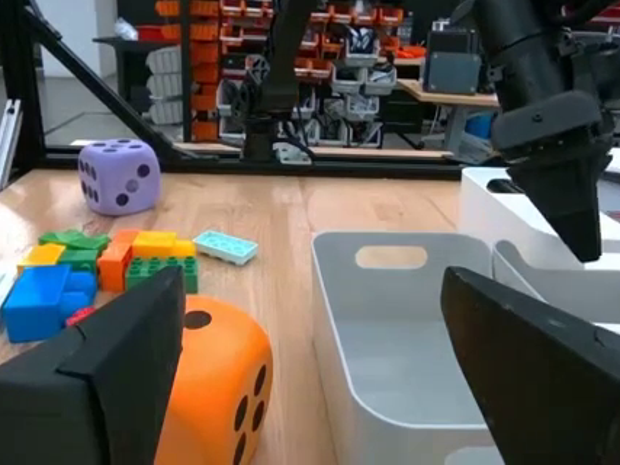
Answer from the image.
Compared with panning right, does panning the camera left carry less or more chance of the orange block at (113, 262) blocking the middle of the view?
more
Which sits closer to the frame's left border: the orange die at (219, 394) or the green block at (71, 239)?
the green block
If the yellow block at (151, 246) were nudged away from the picture's centre line, which way would it travel, left or right?
left
Suppose the orange die at (219, 394) is to be moved into the orange block at (113, 262)'s column of the photo. Is the needed shift toward the left?
yes
Suppose the arm on whichever side of the frame is closer handles the yellow block at (151, 246). Is that the left-side arm?
yes
